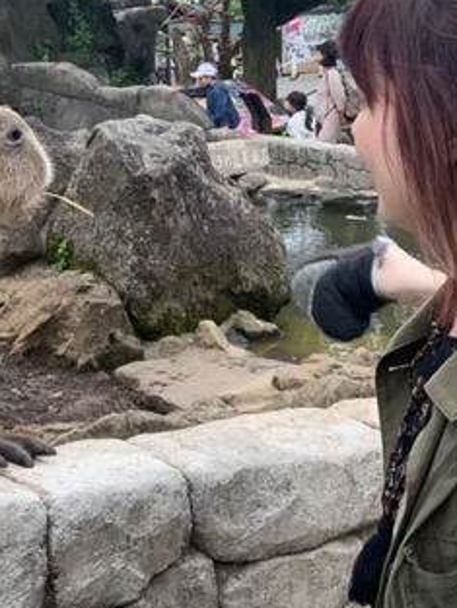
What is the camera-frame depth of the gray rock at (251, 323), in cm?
559.4
